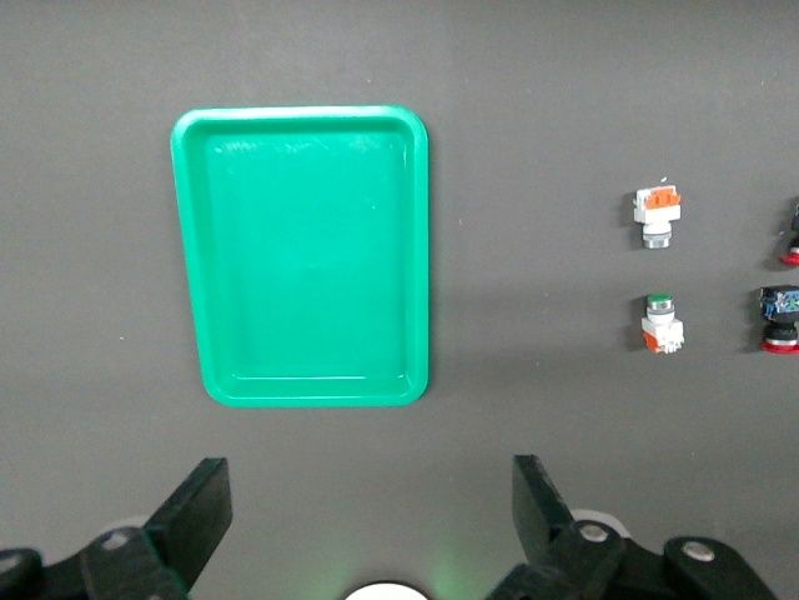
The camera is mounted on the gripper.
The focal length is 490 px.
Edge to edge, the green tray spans 27 centimeters.
